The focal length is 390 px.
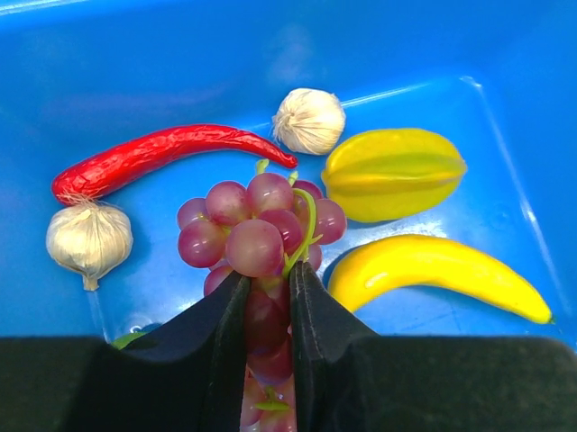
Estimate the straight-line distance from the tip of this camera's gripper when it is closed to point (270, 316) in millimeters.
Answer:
28

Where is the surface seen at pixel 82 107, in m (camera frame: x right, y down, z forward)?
(-0.116, -0.061, 0.219)

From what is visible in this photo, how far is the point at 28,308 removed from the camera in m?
0.204

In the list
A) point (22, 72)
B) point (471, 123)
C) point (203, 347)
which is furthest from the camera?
point (471, 123)

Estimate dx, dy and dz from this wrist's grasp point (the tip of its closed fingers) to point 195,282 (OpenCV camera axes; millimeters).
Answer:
(-57, 25, 117)

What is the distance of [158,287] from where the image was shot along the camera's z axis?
26.3 cm

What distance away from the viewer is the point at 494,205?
0.297 m

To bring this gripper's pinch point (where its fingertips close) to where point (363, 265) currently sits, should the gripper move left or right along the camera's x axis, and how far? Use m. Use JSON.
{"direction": "right", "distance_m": 0.054}

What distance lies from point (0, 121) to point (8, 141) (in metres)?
0.013

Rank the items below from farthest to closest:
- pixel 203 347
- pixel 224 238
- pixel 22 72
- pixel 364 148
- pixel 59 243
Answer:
pixel 364 148
pixel 59 243
pixel 22 72
pixel 224 238
pixel 203 347

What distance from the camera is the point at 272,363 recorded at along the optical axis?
125 millimetres

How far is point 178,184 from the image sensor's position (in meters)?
0.276

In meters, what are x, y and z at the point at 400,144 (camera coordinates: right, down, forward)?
(0.073, -0.047, 0.254)

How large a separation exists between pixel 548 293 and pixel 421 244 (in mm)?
119

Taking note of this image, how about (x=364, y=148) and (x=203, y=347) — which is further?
(x=364, y=148)

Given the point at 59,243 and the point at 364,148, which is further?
the point at 364,148

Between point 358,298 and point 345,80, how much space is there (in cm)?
15.4

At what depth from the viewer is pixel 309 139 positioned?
10.22 inches

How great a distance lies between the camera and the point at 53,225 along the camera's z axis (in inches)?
8.84

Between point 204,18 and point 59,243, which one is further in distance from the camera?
point 59,243

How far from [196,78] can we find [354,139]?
10.5 centimetres

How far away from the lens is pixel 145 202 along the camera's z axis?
0.272 m

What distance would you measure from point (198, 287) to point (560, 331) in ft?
0.868

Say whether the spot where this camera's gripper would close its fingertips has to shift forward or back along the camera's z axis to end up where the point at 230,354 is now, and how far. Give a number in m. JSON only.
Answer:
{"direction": "back", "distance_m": 0.071}

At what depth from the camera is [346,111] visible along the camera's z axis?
0.984 feet

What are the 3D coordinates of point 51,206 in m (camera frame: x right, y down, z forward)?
(-0.147, -0.006, 0.242)

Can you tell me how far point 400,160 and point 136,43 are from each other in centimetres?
16.4
